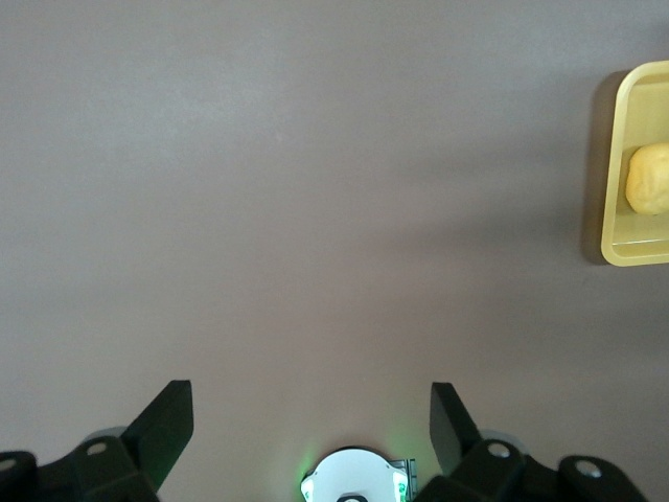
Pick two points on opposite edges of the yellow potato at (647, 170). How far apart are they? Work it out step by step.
Actual size: about 8.8 cm
Edge pixels: (647, 145), (647, 213)
Size in the image = 213 - 145 = 68 px
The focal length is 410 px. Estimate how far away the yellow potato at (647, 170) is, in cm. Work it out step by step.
Distance from the camera = focal length * actual size / size in the image = 410 * 8.8 / 68 = 53.1 cm
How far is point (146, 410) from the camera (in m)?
0.127
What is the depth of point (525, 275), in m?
0.587
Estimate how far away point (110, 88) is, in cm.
53.3
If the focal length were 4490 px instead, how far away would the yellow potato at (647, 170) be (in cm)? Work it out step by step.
Distance from the camera = focal length * actual size / size in the image = 4490 * 8.8 / 68 = 581.1 cm
